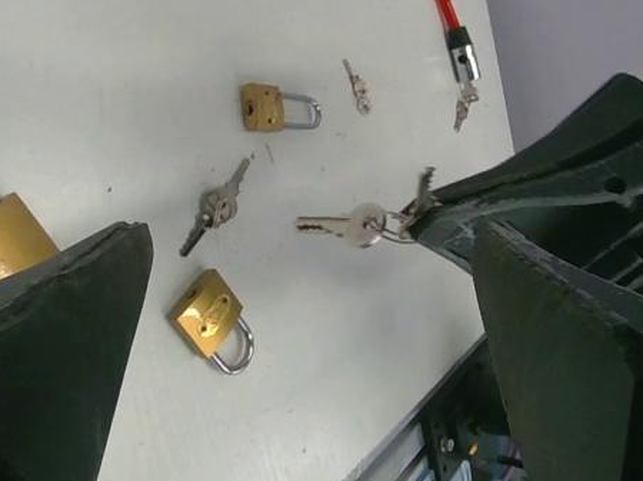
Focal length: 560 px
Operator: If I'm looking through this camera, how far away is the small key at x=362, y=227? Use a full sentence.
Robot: In this image, the depth of the small key at x=362, y=227 is roughly 213 mm.
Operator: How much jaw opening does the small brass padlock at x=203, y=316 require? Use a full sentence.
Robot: The span of the small brass padlock at x=203, y=316 from edge to edge is 36 mm.
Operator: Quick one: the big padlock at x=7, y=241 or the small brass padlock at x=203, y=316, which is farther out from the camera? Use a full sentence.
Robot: Measured from the camera, the farther of the small brass padlock at x=203, y=316 and the big padlock at x=7, y=241 is the small brass padlock.
